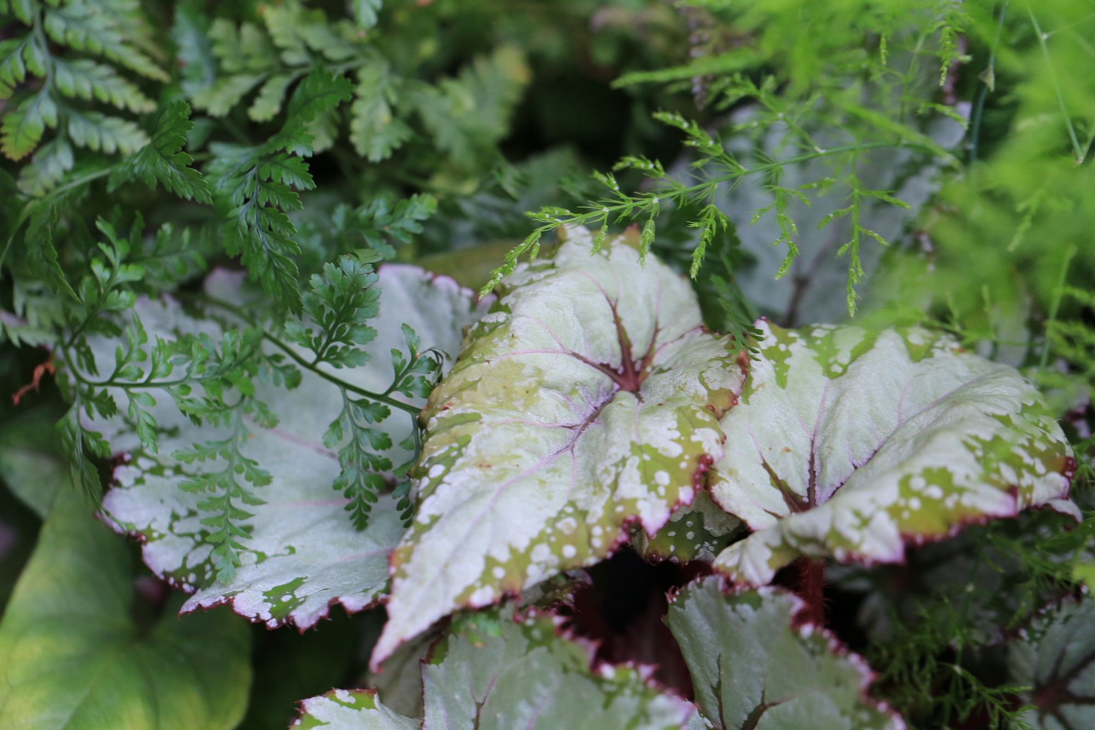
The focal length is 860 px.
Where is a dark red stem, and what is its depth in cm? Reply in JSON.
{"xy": [811, 588], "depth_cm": 28.5}
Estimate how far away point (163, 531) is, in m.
0.307
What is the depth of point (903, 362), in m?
0.293
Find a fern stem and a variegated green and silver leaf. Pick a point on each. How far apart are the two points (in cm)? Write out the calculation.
Fern stem: at (310, 365), depth ≈ 29.5 cm
Variegated green and silver leaf: at (560, 430), depth ≈ 28.4 cm
Offset in the image plane ≈ 8.9 cm
Depth offset = 29.5 - 28.4 = 1.1 cm
Total distance = sqrt(offset in the image plane^2 + depth offset^2) = sqrt(8.9^2 + 1.1^2) = 9.0 cm
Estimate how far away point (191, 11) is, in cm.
37.3
